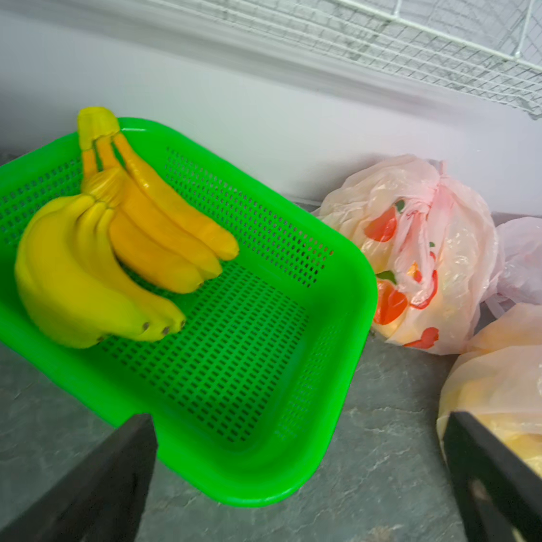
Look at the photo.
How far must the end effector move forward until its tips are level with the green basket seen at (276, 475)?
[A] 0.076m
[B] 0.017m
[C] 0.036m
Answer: A
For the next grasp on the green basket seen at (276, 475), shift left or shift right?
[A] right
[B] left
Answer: B
